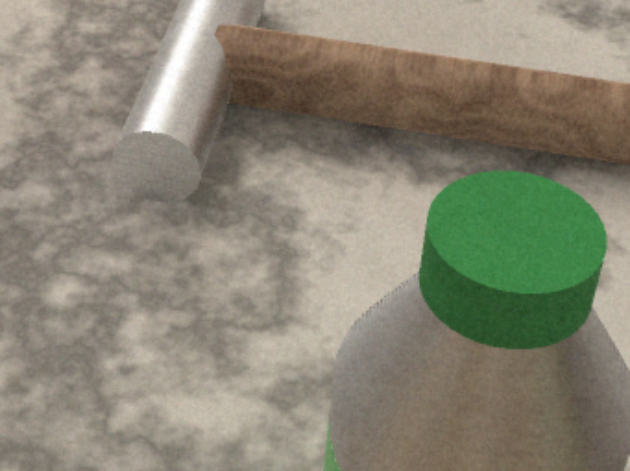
camera depth of the hammer at 462,102 = 0.45 m
the bottle at 477,416 camera range = 0.25 m
camera depth of point 424,96 = 0.45 m
